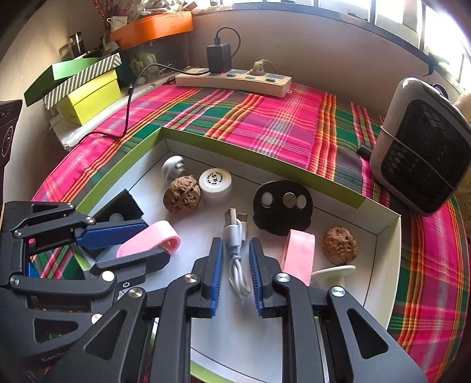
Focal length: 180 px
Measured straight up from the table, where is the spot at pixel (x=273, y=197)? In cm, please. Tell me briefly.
It's 2.4 centimeters up.
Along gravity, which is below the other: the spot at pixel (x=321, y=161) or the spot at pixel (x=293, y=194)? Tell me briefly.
It's the spot at pixel (x=321, y=161).
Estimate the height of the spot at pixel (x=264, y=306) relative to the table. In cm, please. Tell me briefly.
It's 4.6 centimeters up.
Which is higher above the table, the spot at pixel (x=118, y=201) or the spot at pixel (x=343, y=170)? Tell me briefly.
The spot at pixel (x=118, y=201) is higher.
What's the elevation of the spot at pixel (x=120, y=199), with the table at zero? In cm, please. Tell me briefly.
It's 2.7 centimeters up.
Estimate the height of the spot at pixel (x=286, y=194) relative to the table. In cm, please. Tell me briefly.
Its height is 2.5 centimeters.
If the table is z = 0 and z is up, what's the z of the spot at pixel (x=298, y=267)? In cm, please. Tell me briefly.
Its height is 2.4 centimeters.
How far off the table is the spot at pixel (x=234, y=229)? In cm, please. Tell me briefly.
It's 1.8 centimeters up.
